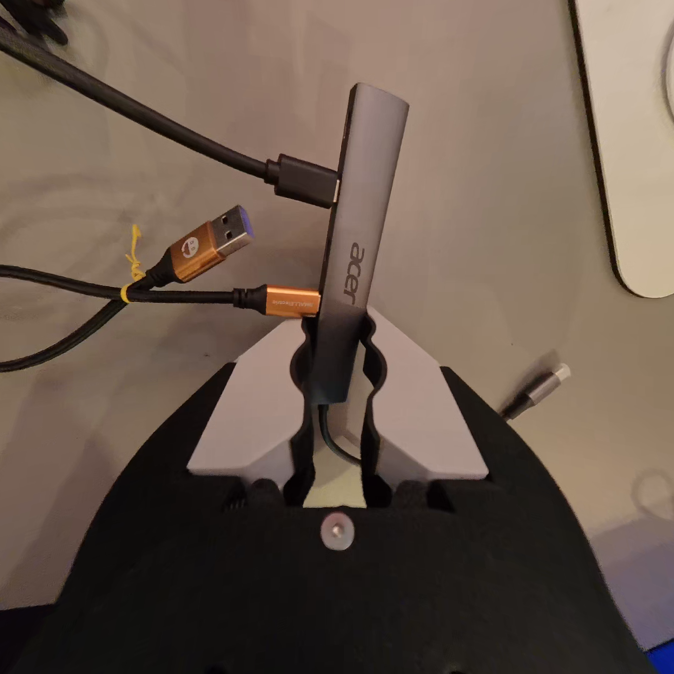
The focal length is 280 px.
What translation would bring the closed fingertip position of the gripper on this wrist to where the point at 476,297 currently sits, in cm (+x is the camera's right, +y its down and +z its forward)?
(8.1, -0.8, 1.3)

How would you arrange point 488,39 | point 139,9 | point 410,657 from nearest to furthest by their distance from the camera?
1. point 410,657
2. point 139,9
3. point 488,39

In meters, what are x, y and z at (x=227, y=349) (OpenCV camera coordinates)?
(-0.059, 0.007, 0.152)

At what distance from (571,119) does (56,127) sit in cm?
26.2

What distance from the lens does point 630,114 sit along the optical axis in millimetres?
158

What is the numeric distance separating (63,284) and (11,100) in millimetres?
97

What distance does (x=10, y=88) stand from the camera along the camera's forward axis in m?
0.125

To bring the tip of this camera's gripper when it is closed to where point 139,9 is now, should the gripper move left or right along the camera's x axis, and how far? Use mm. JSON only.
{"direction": "left", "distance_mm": 89}

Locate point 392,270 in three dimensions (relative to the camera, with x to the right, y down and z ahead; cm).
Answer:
(3.1, -3.7, 15.7)

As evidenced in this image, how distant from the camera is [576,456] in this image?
189mm

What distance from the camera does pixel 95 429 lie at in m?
0.148

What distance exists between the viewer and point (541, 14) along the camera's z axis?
0.489 ft

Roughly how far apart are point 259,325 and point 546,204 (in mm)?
177

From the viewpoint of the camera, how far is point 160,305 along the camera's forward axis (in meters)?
0.145

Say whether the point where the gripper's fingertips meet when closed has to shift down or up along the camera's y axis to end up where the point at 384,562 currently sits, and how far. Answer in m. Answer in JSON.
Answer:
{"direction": "down", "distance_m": 0.052}

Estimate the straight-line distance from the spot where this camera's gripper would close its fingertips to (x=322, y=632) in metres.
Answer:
0.126

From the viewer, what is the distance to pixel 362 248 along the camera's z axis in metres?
0.110

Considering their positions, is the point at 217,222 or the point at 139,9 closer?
the point at 217,222

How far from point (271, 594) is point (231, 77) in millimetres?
192

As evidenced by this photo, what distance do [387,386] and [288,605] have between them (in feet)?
0.180

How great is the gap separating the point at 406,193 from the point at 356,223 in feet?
0.215

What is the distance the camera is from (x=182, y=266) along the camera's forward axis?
9.6 cm

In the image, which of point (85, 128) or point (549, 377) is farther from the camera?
point (549, 377)

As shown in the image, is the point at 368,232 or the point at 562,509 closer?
the point at 562,509

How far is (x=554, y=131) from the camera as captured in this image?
0.519 ft

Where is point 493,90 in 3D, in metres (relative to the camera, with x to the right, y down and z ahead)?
(0.084, -0.132, 0.151)

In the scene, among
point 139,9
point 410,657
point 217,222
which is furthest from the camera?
point 139,9
